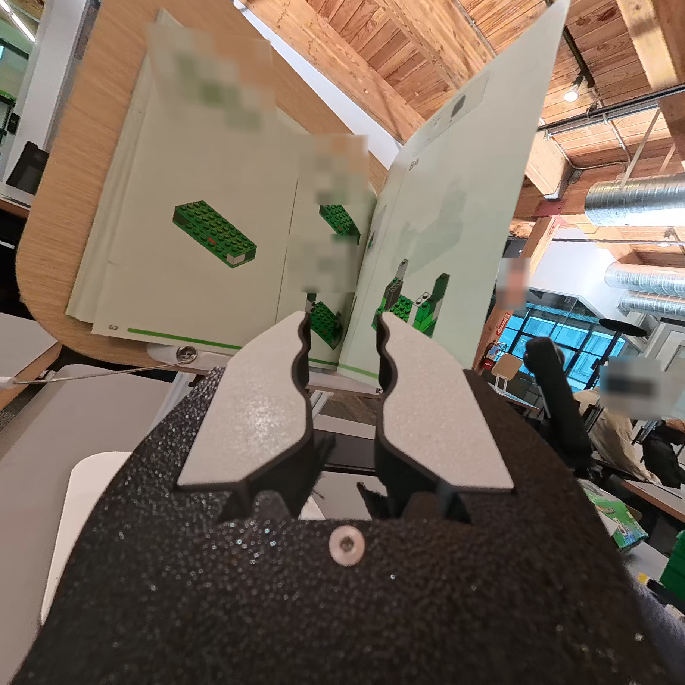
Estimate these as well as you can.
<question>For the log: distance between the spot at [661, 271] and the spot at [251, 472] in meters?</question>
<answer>5.8m.</answer>
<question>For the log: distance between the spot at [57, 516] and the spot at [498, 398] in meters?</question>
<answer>0.3m.</answer>
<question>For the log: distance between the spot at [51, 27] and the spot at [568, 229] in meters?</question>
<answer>6.1m.</answer>
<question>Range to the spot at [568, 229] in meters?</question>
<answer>4.4m.</answer>
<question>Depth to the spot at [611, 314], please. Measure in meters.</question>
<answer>4.9m.</answer>
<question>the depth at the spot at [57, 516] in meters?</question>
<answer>0.2m.</answer>
